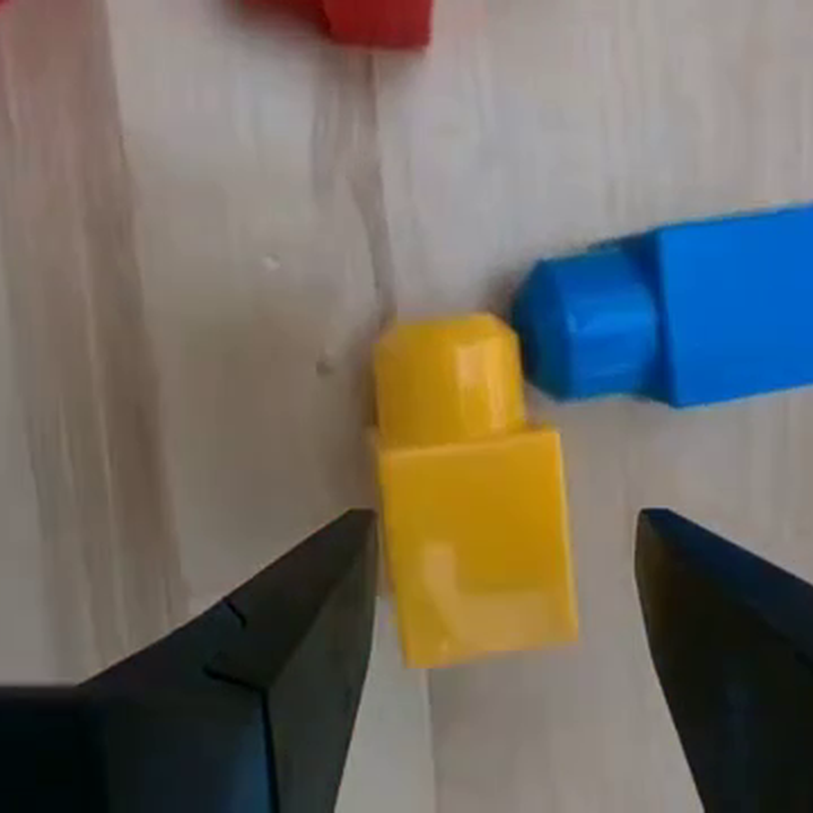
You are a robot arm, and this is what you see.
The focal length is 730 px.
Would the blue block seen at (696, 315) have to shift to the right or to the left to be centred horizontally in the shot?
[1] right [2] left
[2]
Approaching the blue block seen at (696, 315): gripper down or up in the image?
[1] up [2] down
[1]
